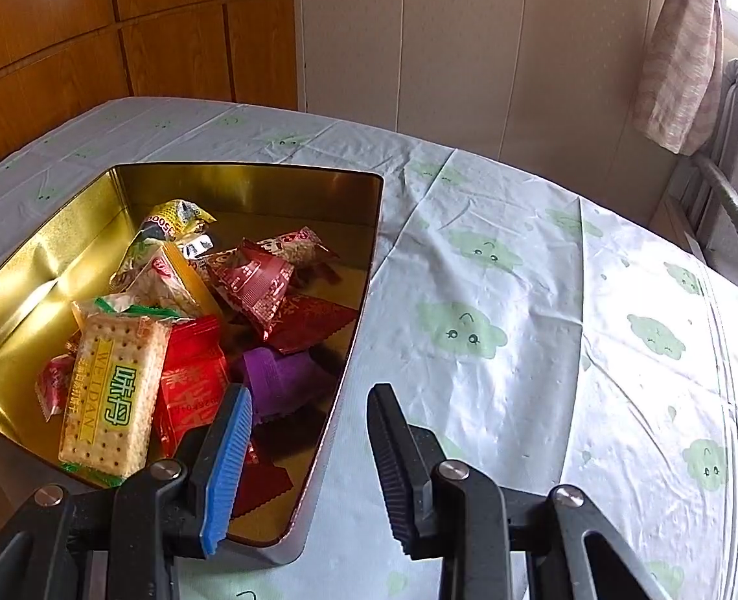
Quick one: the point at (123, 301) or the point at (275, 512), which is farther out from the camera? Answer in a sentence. The farther one is the point at (123, 301).
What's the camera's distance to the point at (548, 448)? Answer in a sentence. I'd say 21.1 centimeters.
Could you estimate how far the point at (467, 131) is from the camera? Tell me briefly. Depth: 127.0 centimeters.
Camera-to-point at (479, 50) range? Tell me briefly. Depth: 106.1 centimeters.
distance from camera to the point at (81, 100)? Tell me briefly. About 63.2 centimeters from the camera.
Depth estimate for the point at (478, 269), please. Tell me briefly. About 31.4 centimeters.
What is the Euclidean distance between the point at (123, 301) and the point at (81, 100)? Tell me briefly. About 77.2 centimeters apart.
